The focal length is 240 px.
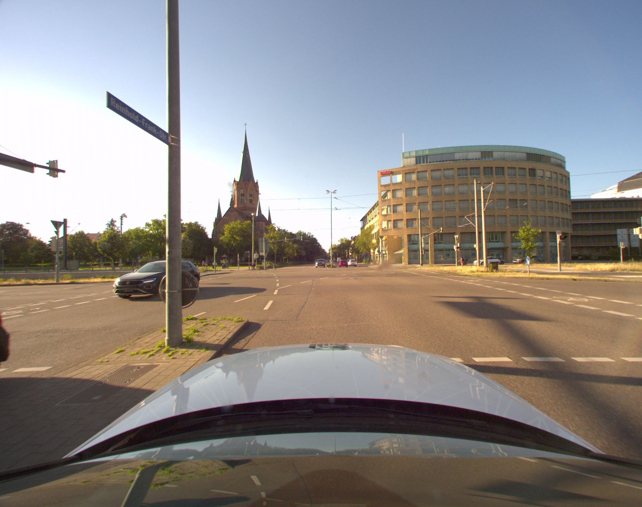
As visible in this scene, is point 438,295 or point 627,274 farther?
point 627,274

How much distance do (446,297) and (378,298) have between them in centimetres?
230

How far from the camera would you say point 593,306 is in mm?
6767

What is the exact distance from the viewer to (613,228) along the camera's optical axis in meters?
65.7

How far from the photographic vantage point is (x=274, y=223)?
69.5m

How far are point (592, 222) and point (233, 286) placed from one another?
94.3 metres

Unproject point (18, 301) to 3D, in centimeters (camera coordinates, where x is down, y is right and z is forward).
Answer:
(70, -436, 342)

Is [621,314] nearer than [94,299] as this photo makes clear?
Yes

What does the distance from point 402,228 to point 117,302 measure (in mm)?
52704

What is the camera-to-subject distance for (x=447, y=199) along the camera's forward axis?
172ft

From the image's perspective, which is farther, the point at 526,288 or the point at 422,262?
the point at 422,262

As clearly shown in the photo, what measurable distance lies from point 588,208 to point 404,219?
2191 inches

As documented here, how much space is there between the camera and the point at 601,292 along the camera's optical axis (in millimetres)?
8907

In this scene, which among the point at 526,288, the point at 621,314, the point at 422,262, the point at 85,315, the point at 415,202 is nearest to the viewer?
the point at 621,314

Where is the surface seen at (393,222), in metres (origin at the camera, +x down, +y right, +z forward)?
(-6.83, 15.92, 55.78)

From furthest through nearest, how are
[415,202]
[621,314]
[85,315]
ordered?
[415,202] > [85,315] > [621,314]

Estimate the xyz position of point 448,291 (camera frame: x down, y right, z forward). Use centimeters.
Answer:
(155, 484, 946)

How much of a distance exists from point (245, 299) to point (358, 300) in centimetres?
428

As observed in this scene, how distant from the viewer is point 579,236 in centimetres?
6572

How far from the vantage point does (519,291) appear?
936 cm

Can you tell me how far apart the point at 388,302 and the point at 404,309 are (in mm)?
897

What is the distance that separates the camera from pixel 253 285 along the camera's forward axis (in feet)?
44.4

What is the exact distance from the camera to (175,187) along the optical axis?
4.20 metres
